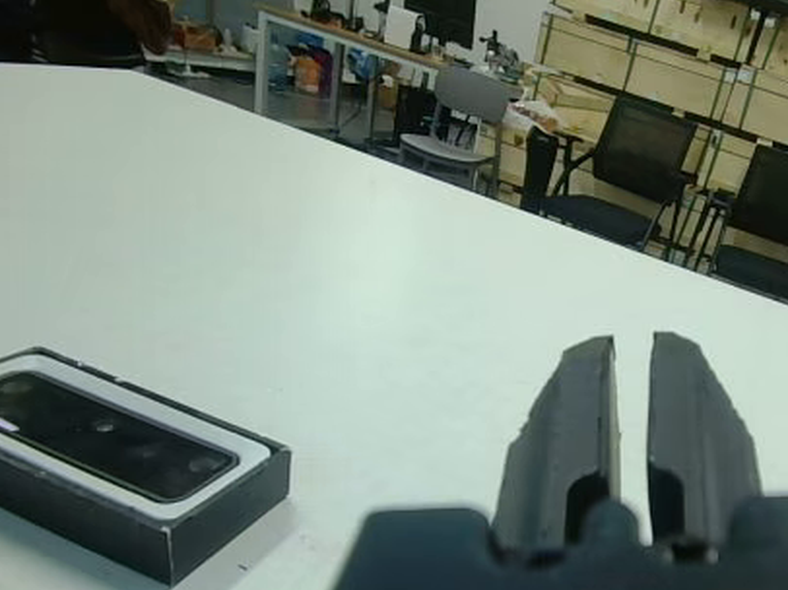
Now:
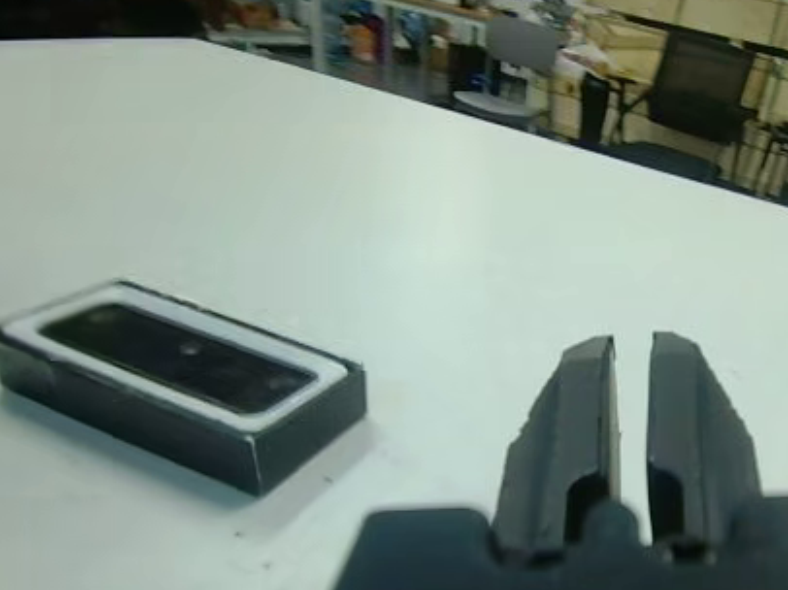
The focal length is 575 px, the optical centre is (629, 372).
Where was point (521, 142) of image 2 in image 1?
[466, 202]
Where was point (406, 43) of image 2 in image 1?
[354, 79]
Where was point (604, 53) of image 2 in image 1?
[553, 110]
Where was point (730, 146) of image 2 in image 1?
[670, 206]
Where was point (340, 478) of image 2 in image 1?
[256, 565]
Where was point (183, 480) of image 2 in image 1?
[90, 566]
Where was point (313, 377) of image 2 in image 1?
[235, 459]
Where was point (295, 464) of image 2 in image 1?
[210, 551]
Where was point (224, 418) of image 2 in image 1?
[138, 505]
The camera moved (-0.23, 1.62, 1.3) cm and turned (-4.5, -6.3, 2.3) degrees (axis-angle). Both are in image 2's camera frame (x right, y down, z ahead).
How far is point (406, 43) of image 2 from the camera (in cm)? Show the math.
In image 1: (354, 79)
Lens distortion: small
Corrected for the turn = (354, 79) rotated by (4.5, 6.3, -2.3) degrees = (406, 45)
Shift in y = 45 - 43 = 2 px, too small to triangulate
Depth by eye ≈ 385.3 cm
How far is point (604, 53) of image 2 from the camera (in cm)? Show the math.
In image 1: (553, 110)
Lens distortion: small
Corrected for the turn = (553, 110) rotated by (4.5, 6.3, -2.3) degrees = (603, 58)
Shift in y = 58 - 53 = 5 px, too small to triangulate
Depth by eye ≈ 271.6 cm
